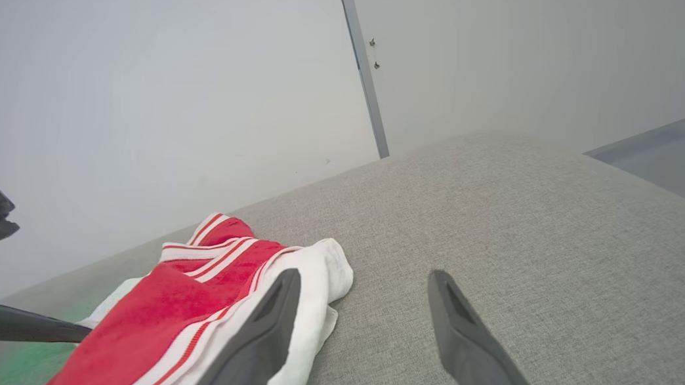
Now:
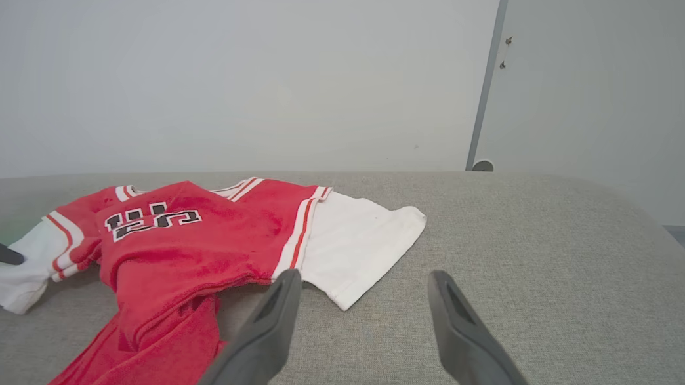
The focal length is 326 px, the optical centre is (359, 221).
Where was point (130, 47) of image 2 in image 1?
[20, 158]
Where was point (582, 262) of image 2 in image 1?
[474, 191]
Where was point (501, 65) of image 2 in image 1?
[375, 66]
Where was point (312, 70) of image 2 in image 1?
[203, 122]
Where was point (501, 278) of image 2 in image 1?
[402, 229]
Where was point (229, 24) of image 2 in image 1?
[108, 106]
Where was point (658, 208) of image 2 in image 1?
[569, 140]
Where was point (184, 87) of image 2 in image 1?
[86, 178]
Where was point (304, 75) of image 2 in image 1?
[196, 129]
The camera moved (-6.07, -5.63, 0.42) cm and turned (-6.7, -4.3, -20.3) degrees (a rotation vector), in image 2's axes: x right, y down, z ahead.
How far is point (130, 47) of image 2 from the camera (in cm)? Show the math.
Same point in image 1: (20, 158)
Lens distortion: too large to triangulate
Depth by eye ~ 49.7 cm
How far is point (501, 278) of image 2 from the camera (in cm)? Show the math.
Same point in image 1: (402, 229)
Lens distortion: small
Without the rotation = (402, 229) rotated by (6.7, 4.3, 20.3) degrees = (428, 210)
Parallax in x = 428 - 501 = -73 px
Pixels from centre = 428 - 359 = 69 px
Depth = (focal length * move right - pixels from centre * move ahead) / parallax = (326 * (-6.07) - 69 * 0.42) / (-73) = (-1978.82 - 28.98) / (-73) = -2007.8 / (-73) = 27.5 cm
